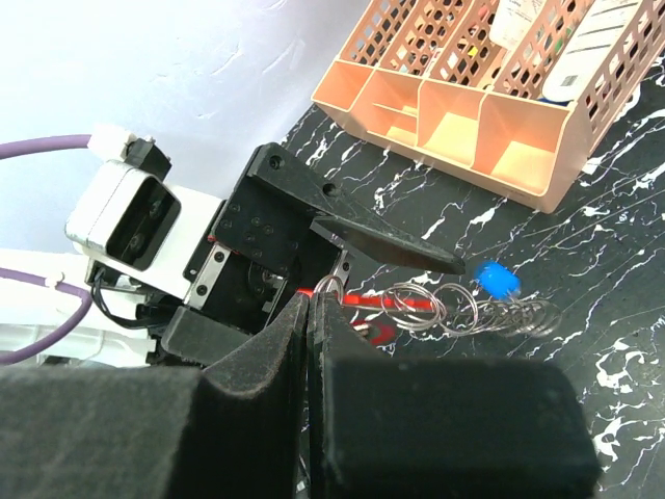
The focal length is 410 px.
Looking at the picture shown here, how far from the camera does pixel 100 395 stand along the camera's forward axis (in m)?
0.03

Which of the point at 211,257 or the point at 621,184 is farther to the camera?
the point at 621,184

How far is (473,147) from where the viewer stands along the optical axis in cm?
45.8

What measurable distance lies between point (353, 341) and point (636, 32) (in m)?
0.41

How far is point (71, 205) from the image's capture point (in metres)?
0.66

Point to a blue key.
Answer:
[497, 281]

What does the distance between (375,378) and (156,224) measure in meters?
0.20

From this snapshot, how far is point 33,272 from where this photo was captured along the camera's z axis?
30.5 centimetres

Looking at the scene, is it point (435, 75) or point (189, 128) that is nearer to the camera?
point (435, 75)

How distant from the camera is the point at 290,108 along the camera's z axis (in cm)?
71.1

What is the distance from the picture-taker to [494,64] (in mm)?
493

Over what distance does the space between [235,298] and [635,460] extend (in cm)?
32.4

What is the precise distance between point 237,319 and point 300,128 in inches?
20.94

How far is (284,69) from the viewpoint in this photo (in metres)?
0.67

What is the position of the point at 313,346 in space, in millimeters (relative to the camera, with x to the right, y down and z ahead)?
(-4, 21, 92)

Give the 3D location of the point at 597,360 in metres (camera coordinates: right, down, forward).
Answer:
(0.224, 0.090, 0.342)

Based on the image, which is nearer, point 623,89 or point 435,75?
point 623,89

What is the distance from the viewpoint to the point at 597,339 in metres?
0.35
